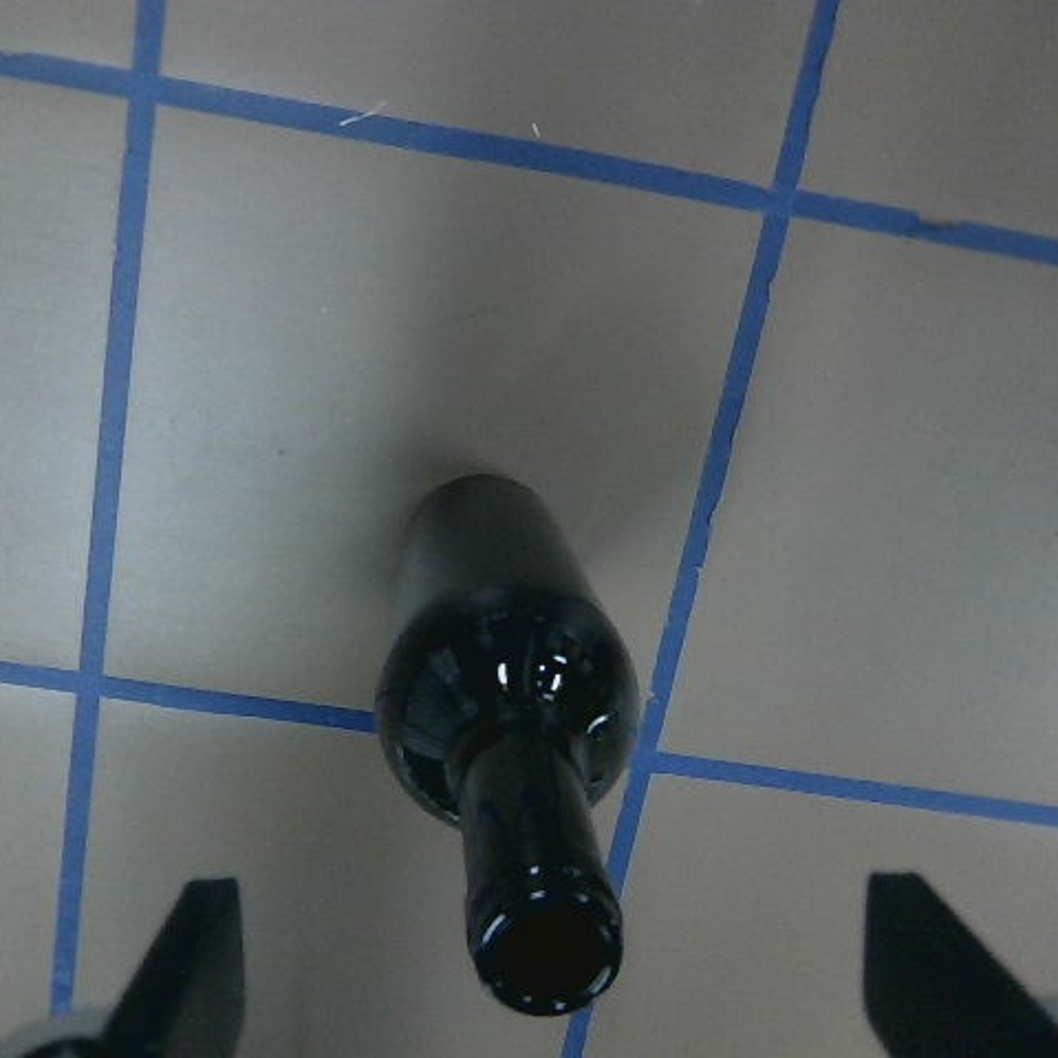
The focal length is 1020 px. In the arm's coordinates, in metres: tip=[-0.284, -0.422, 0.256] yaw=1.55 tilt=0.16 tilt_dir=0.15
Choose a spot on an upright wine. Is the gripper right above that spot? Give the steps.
Upright wine: at (519, 662)
Where the gripper would land: (505, 662)
Error right in the picture ~ 0.004 m
Error up in the picture ~ -0.001 m
Picture right, in the arm's axes = (cos(yaw), sin(yaw)) = (cos(1.55), sin(1.55)) = (0.021, 1.000)
Picture up, in the arm's axes = (-sin(yaw), cos(yaw)) = (-1.000, 0.021)
Move = error right * picture right + error up * picture up = 0.004 * (0.021, 1.000) + (-0.001) * (-1.000, 0.021) = (0.001, 0.004) m
Goal = tip + move = (-0.284, -0.422) + (0.001, 0.004) = (-0.283, -0.418) m
Length of the move = sqrt(0.001**2 + 0.004**2) = 0.004 m
Lined up (within 0.02 m)? 0.004 < 0.02, so yes
